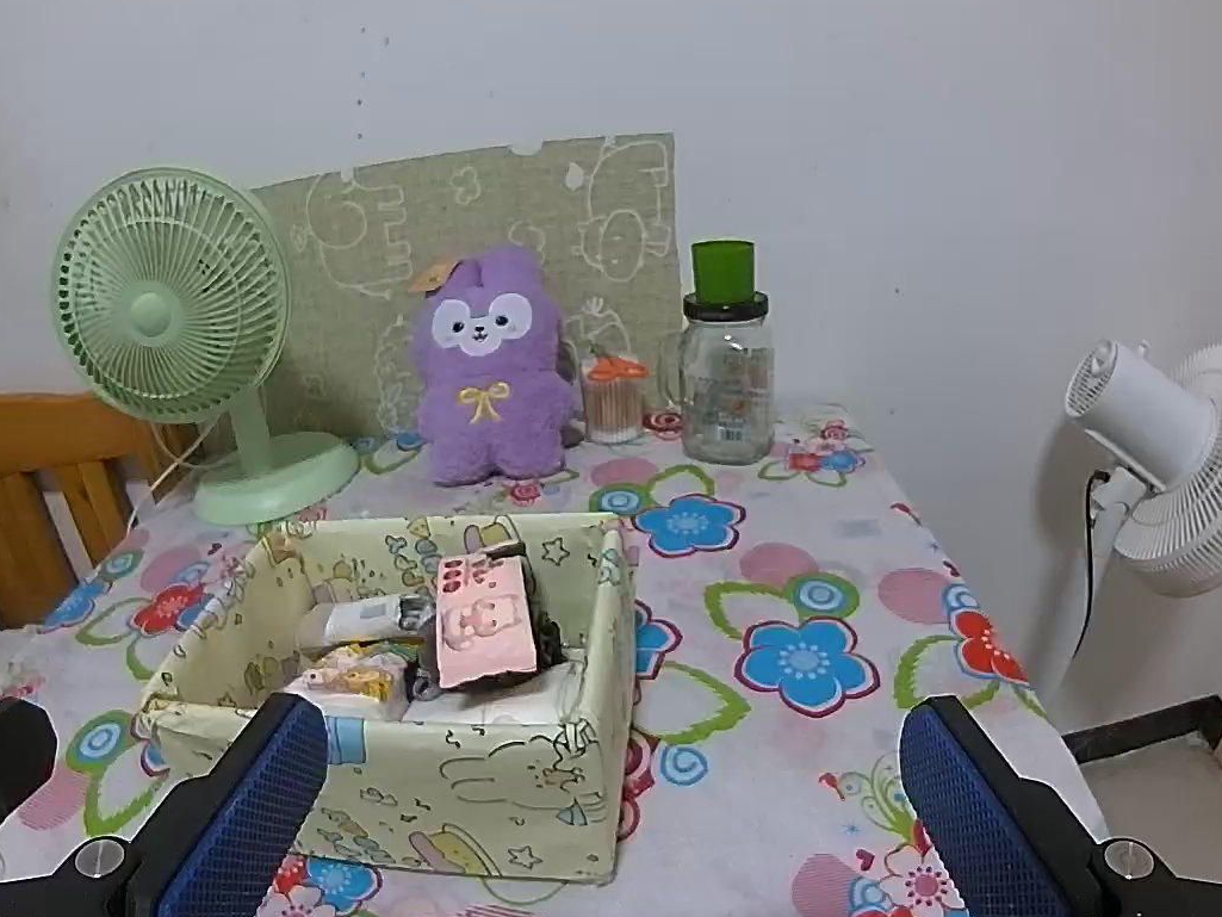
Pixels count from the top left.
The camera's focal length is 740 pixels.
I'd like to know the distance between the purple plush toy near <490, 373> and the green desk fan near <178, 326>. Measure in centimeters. around 26.3 cm
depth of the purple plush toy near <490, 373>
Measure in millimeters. around 609 mm
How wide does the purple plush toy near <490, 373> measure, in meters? around 0.127 m
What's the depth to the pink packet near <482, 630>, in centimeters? around 28.8 cm
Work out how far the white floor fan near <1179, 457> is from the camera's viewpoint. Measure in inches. around 22.2 in
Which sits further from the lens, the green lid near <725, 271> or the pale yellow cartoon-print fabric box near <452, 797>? the green lid
